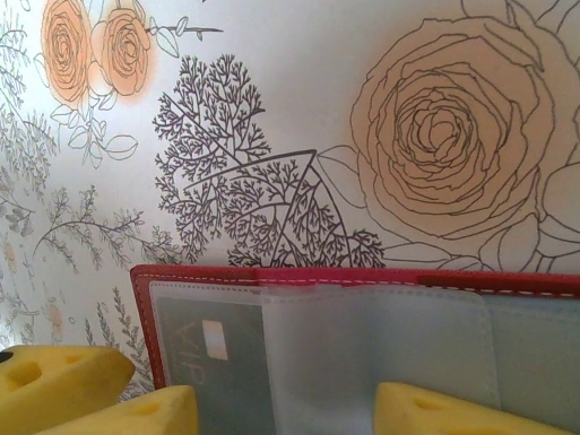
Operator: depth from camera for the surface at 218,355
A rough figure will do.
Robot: 124 mm
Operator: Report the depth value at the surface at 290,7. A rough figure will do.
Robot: 97 mm
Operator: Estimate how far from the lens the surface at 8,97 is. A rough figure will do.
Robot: 208 mm
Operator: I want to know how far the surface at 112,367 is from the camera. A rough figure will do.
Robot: 144 mm
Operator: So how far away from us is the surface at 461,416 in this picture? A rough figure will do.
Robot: 72 mm
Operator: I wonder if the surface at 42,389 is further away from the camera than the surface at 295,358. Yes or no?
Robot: Yes
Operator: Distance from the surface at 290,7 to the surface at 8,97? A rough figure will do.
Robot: 174 mm
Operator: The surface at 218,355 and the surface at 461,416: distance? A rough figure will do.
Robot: 71 mm
